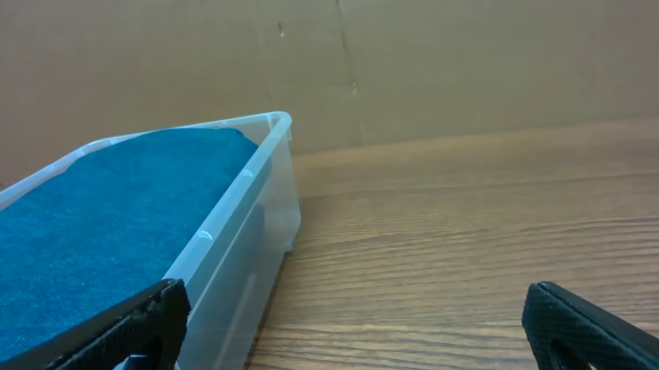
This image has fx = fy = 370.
Q1. L/R offset to the blue cloth at [102, 213] from the tips?
A1. left: 20.1 cm

Q2. Forward distance along the gripper's pointing direction, fingertips to the blue cloth at [102, 213]?
A2. 17.1 cm

